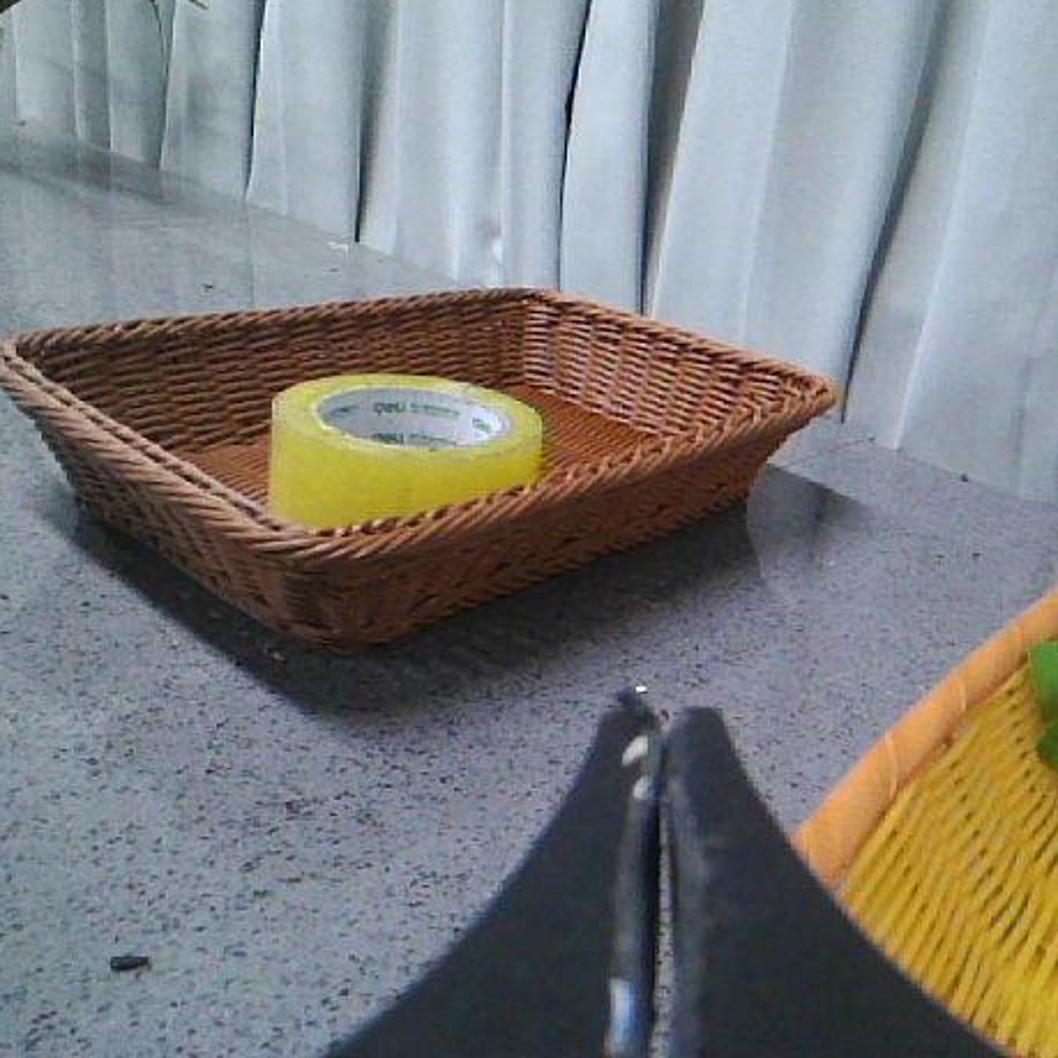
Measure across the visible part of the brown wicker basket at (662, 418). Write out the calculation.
Physical size: about 31.0 cm
Opposite edges: (78, 499), (787, 435)
Size in the image = sqrt((787 - 78)^2 + (499 - 435)^2) = 712 px
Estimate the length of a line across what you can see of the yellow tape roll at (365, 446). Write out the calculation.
Physical size: about 10.4 cm
Opposite edges: (271, 455), (540, 436)
Size in the image = sqrt((540 - 271)^2 + (455 - 436)^2) = 270 px
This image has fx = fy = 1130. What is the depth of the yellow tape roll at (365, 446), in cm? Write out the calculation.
Depth = focal length * physical size / size in the image = 1130 * 10.4 / 270 = 43.5 cm
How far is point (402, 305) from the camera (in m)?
0.627
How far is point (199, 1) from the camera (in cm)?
111.9
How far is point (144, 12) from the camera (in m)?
1.198
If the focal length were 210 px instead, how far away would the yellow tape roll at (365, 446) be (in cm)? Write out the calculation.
Depth = focal length * physical size / size in the image = 210 * 10.4 / 270 = 8.1 cm
